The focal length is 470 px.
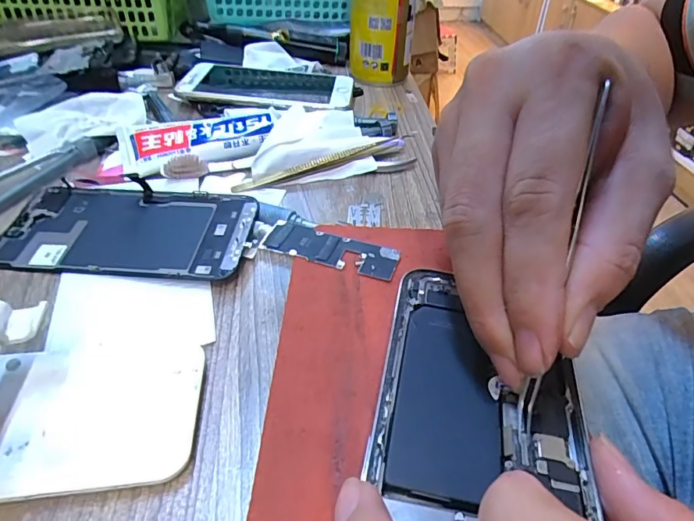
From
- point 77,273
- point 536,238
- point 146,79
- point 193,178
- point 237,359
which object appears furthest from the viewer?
point 146,79

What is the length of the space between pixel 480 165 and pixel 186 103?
0.360m

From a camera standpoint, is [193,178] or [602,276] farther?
[193,178]

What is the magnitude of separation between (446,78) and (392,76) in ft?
7.259

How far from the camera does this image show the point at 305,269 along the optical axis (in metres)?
0.223

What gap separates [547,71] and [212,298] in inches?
7.72

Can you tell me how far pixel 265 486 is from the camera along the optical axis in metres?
0.148

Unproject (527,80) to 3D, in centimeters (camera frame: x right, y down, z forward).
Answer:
(5.9, -5.9, 15.1)

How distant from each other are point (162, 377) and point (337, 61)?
42.7 centimetres

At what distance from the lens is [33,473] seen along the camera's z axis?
18.4 centimetres

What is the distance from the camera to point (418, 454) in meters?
0.148

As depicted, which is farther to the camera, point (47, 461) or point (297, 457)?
point (47, 461)

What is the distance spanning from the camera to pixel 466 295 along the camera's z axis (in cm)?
15.5

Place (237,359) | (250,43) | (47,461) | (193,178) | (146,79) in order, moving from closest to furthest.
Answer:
(47,461), (237,359), (193,178), (146,79), (250,43)

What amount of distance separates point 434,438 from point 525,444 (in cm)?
3.0

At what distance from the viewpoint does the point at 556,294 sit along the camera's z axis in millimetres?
140

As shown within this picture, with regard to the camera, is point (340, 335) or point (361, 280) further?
point (361, 280)

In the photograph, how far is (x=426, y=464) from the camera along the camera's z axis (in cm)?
14.6

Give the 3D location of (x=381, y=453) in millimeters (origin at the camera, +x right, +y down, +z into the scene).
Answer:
(11, 60, 148)

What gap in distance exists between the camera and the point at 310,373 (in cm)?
17.9

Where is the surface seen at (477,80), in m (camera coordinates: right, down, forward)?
(0.046, -0.063, 0.161)

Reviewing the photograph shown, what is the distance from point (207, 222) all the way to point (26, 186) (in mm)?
134

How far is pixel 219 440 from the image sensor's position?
0.203m
